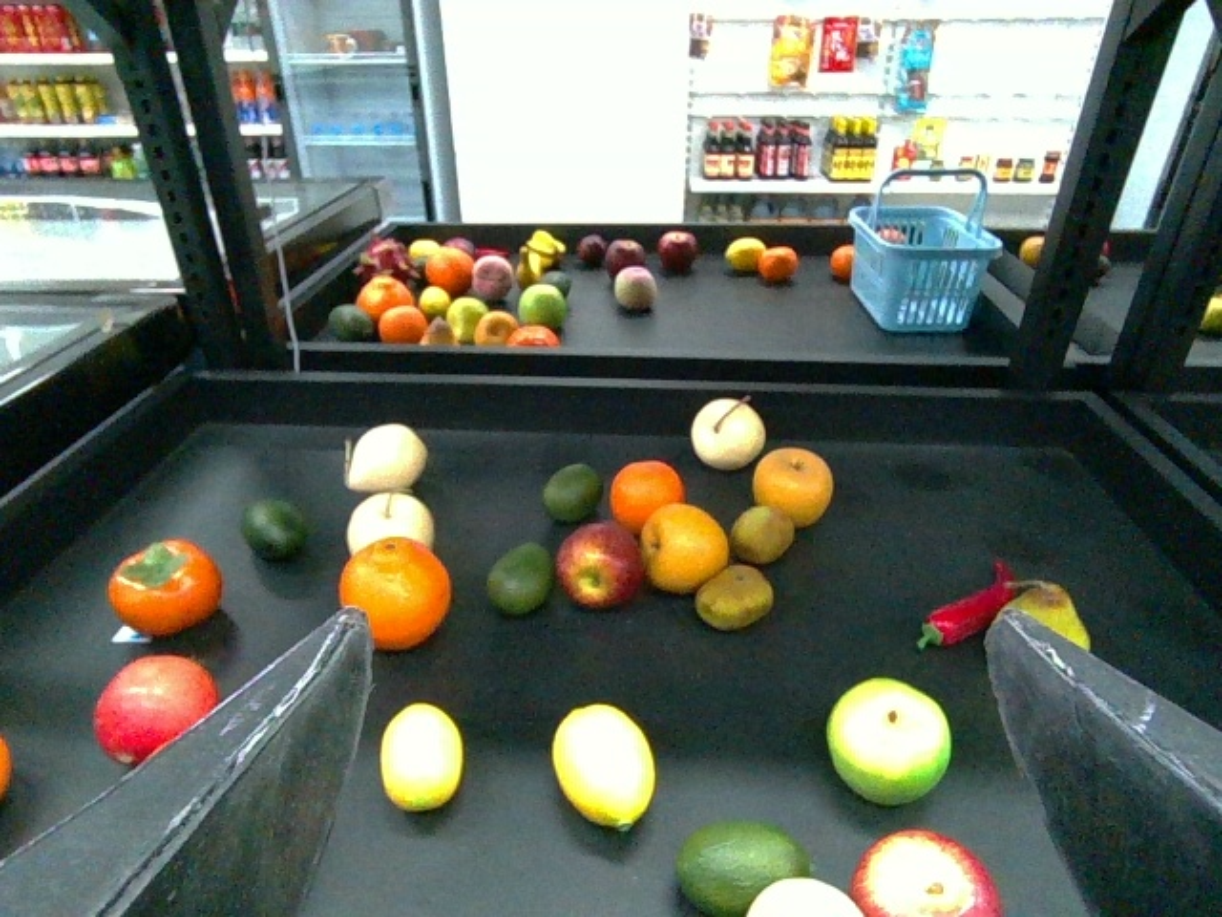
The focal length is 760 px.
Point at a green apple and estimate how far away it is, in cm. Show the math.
Position in the image: (888, 740)
Opposite edges: (861, 796), (915, 688)
Span in pixels = √((915 − 861)² + (796 − 688)²) = 121 px
Physical span ≈ 8.5 cm
Depth = focal length × physical span / span in pixels = 760 × 8.5 / 121 = 53.4 cm
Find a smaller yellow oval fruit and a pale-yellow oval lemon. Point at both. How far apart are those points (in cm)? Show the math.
Smaller yellow oval fruit: pixel (422, 753), depth ≈ 53.3 cm
Pale-yellow oval lemon: pixel (604, 765), depth ≈ 52.0 cm
Difference across the image ≈ 12.8 cm
Depth difference = 53.3 − 52.0 = 1.3 cm
Straight-line distance = √(difference across the image² + depth difference²) = √(12.8² + 1.3²) = 12.9 cm
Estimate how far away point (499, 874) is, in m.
0.505
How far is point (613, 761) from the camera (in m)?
0.522
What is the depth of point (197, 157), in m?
0.913
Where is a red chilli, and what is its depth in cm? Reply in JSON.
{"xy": [965, 608], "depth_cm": 68.1}
